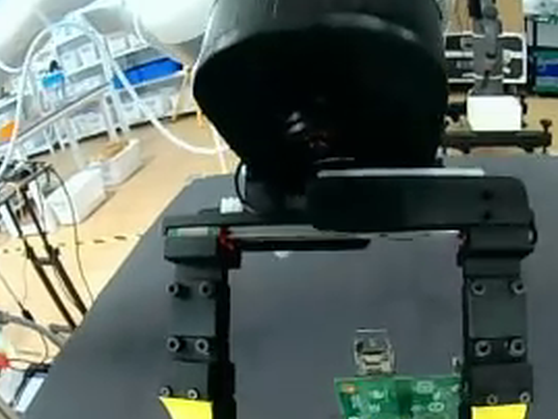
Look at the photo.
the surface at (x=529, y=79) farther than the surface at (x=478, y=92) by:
836 mm
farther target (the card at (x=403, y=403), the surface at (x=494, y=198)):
the card at (x=403, y=403)
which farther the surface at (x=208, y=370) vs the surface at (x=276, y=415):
the surface at (x=276, y=415)
